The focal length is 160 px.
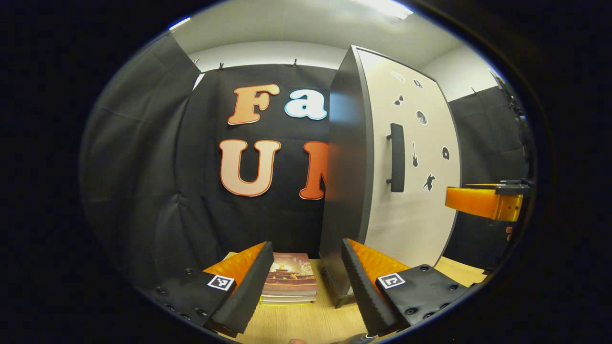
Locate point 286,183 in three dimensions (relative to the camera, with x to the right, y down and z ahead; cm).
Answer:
(-8.5, 4.5, 68.2)

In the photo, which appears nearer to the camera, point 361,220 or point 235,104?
point 361,220

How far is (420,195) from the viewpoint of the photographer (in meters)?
0.27

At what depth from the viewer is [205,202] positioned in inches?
27.03

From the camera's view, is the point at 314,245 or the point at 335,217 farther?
the point at 314,245

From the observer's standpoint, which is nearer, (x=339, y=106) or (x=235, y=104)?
(x=339, y=106)

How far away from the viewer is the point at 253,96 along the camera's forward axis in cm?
71.7

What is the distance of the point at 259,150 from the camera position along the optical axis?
2.257ft

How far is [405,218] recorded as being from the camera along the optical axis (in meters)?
0.26

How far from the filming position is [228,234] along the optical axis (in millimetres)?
688

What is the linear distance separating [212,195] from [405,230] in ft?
2.70

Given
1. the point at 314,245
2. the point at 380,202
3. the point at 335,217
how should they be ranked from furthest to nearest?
1. the point at 314,245
2. the point at 335,217
3. the point at 380,202

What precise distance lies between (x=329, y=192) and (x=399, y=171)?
1.033ft

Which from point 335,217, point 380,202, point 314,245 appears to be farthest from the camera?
point 314,245

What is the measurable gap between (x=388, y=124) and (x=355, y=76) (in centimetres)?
18.2

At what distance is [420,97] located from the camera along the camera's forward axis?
0.945 feet

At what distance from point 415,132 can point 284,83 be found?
0.79 metres

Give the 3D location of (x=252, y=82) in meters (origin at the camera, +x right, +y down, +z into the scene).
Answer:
(-0.322, -0.645, 0.736)

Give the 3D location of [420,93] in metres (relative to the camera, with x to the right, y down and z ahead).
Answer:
(0.337, -0.270, 0.289)

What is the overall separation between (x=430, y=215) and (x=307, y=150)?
56.5cm

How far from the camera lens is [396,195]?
0.857 ft

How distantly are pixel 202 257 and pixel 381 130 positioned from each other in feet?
3.52

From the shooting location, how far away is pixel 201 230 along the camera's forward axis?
2.158 feet
